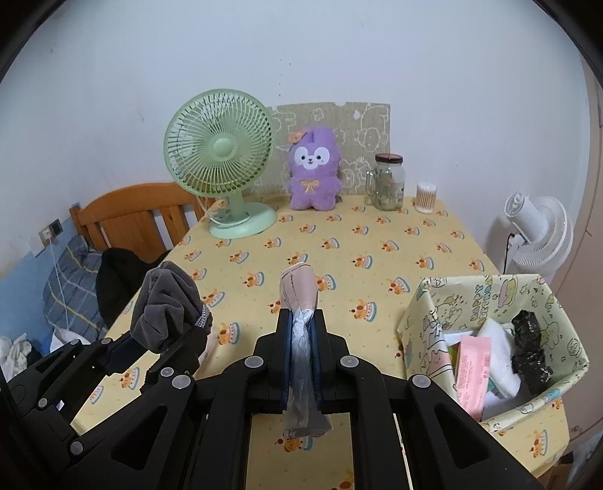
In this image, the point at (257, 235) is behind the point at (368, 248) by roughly 8.0 cm.
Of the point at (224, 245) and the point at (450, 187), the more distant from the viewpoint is the point at (450, 187).
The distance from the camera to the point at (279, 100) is 53.0 cm.
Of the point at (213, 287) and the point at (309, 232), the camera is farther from the point at (309, 232).
